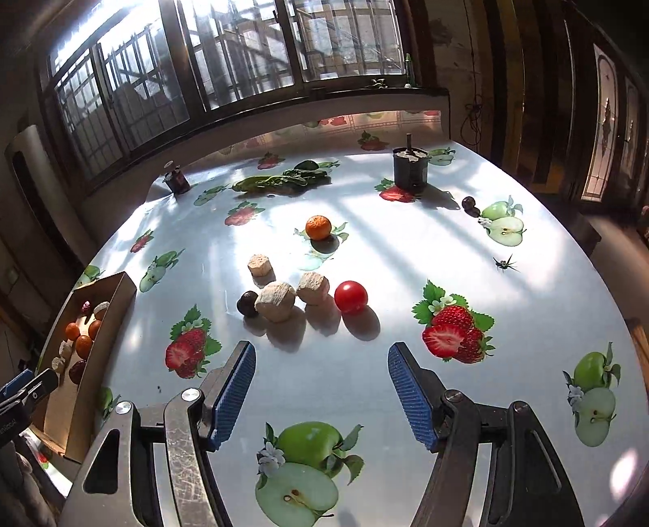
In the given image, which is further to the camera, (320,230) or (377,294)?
(320,230)

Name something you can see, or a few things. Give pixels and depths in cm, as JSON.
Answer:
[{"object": "small dark jar", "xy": [177, 180], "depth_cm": 59.2}, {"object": "orange", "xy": [319, 226], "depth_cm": 30.0}, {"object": "dark pot", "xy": [410, 168], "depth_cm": 34.0}, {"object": "dark plum", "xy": [247, 303], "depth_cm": 23.5}, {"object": "red tomato", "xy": [350, 296], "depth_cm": 21.5}]

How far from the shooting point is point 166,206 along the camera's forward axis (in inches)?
21.93

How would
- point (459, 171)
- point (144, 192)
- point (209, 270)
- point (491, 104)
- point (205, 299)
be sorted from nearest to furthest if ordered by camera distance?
point (205, 299)
point (209, 270)
point (459, 171)
point (491, 104)
point (144, 192)

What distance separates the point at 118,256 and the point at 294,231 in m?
0.437

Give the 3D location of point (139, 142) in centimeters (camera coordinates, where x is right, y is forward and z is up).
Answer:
(-129.0, 121.3, 97.7)

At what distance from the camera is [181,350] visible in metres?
0.231

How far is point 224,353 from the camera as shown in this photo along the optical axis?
222 millimetres

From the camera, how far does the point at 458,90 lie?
87.8cm

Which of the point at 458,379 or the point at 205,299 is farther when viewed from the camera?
the point at 205,299

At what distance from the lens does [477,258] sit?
0.801ft

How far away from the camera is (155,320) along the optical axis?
26.8cm

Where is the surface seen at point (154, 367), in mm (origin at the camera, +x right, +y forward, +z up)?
(-185, 219, -98)

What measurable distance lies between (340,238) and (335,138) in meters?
0.398

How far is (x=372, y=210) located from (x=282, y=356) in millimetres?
240

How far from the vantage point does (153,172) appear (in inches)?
46.78

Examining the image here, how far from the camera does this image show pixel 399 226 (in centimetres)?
30.6

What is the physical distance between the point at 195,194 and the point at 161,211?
106 millimetres
